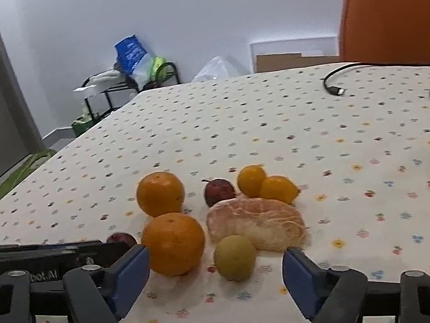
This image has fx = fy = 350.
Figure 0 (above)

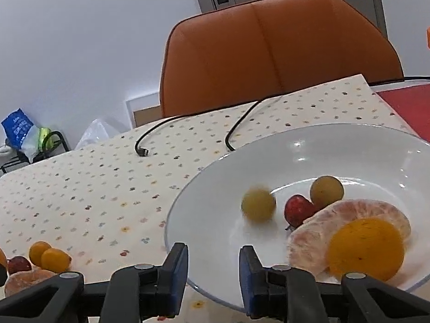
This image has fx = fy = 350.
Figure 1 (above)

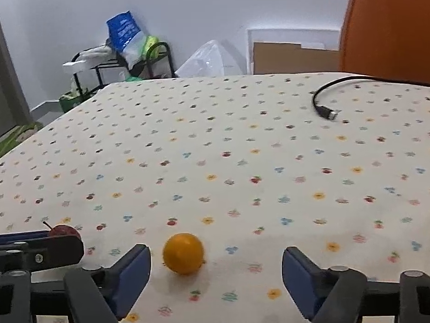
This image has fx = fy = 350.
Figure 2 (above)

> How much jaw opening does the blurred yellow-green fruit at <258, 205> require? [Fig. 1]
approx. 0.026 meters
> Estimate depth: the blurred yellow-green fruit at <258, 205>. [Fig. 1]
approx. 0.249 meters
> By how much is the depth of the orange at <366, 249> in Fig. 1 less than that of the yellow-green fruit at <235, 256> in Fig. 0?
0.041 meters
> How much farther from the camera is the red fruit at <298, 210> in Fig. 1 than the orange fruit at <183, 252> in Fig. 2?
0.039 meters
